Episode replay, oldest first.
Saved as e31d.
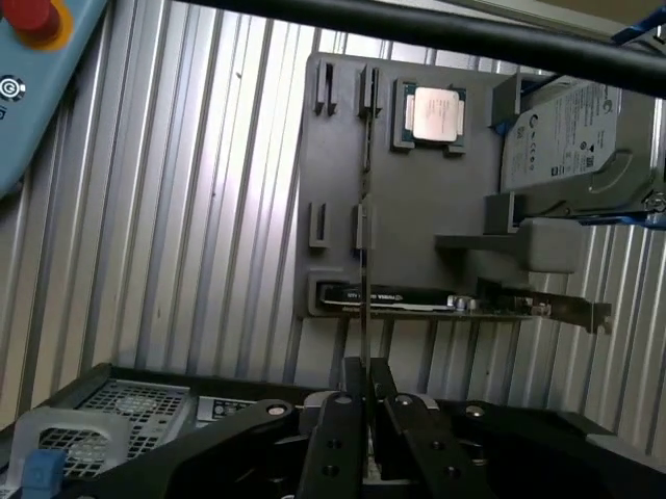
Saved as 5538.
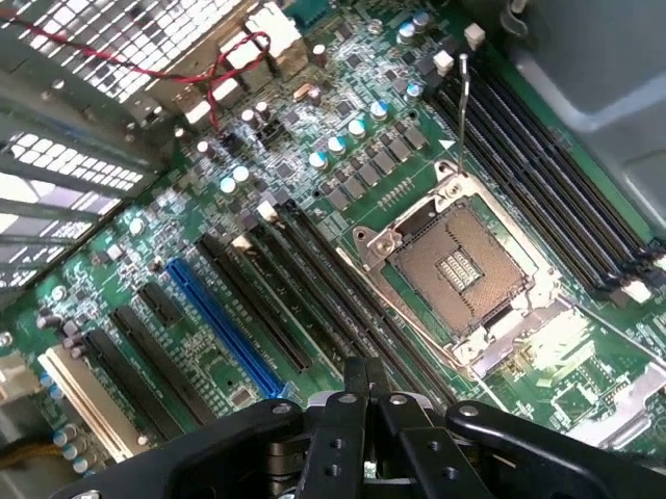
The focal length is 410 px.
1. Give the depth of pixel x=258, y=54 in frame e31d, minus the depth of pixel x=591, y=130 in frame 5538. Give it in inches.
5.0
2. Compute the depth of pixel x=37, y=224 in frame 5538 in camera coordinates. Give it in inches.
7.4
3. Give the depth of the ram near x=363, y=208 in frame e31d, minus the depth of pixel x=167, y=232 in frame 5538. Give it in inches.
3.9
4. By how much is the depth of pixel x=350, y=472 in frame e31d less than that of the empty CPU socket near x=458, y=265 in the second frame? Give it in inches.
5.5
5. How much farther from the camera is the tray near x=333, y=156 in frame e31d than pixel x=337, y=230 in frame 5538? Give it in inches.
4.3
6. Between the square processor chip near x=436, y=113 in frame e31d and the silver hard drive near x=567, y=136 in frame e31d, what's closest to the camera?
silver hard drive
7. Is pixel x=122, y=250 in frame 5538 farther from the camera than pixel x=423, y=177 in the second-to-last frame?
No.
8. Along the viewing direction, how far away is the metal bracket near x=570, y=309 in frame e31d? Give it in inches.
10.2
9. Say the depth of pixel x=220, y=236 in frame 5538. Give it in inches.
8.9
